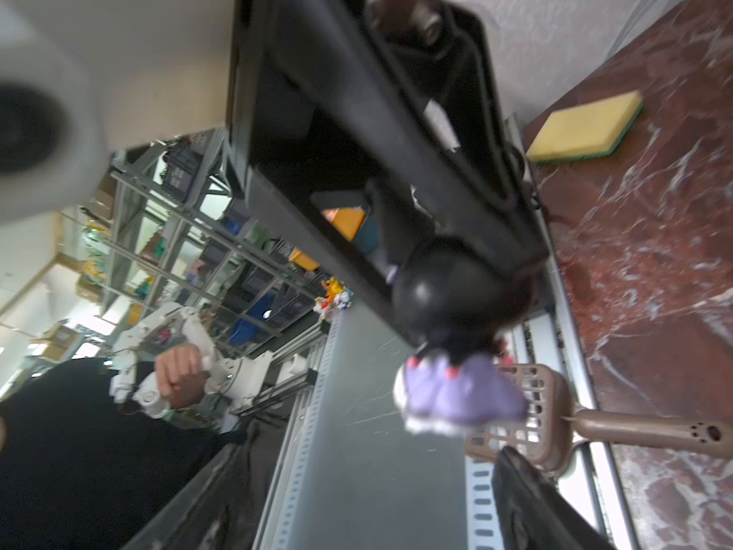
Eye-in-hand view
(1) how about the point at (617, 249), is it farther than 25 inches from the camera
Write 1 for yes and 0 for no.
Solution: 0
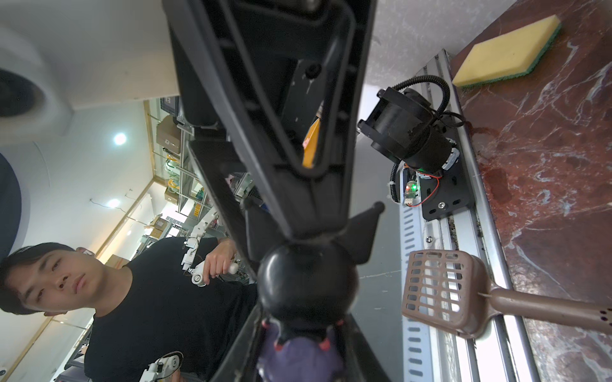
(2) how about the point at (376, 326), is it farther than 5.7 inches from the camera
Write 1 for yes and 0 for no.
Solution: 1
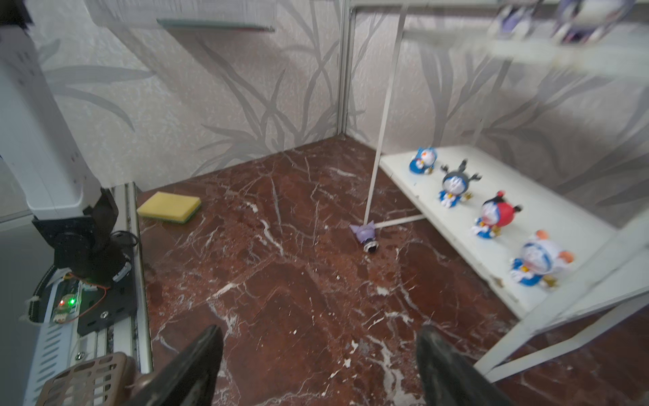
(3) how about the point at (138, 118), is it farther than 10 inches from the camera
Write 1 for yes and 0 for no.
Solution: 1
